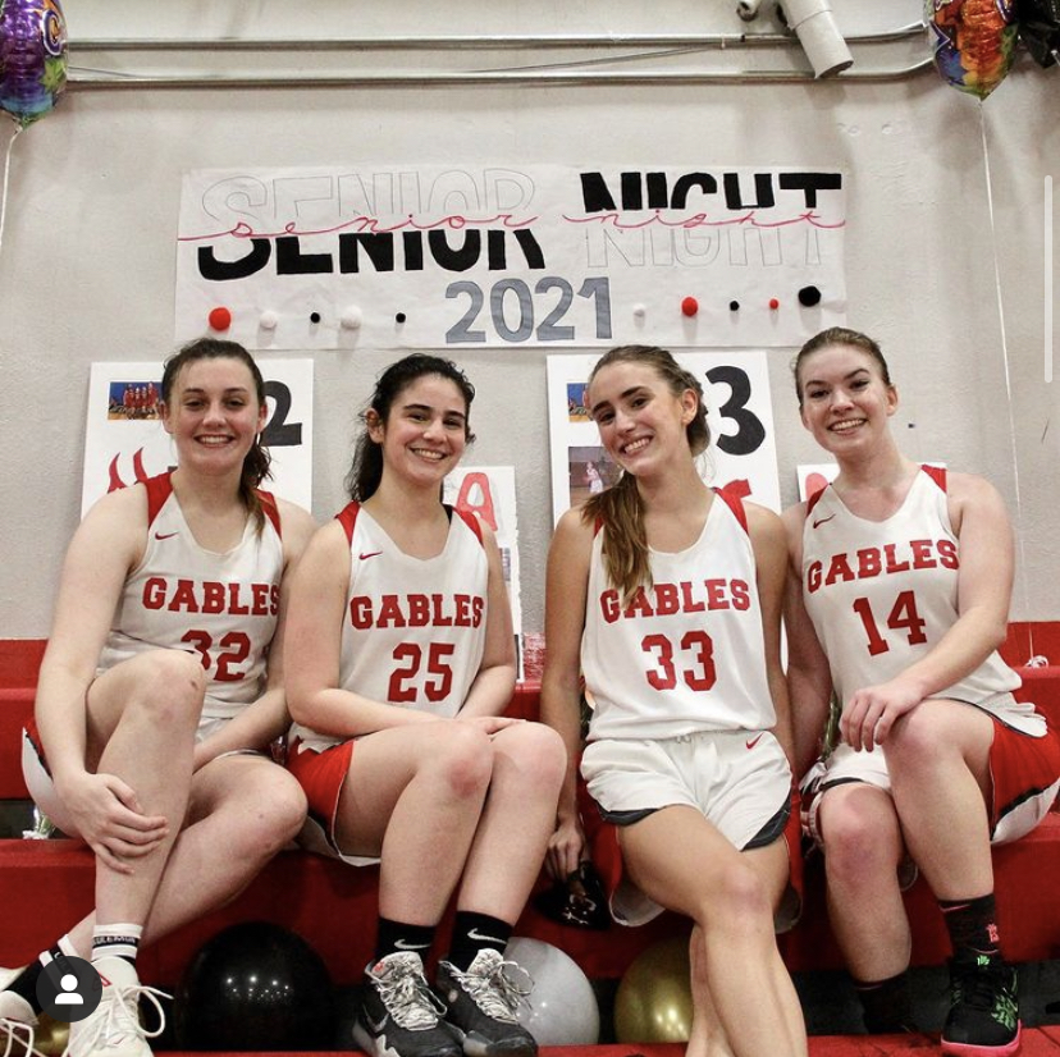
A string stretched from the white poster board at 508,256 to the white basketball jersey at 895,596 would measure 160cm.
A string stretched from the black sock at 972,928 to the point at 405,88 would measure 268cm.
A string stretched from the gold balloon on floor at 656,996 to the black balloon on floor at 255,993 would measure 69cm.
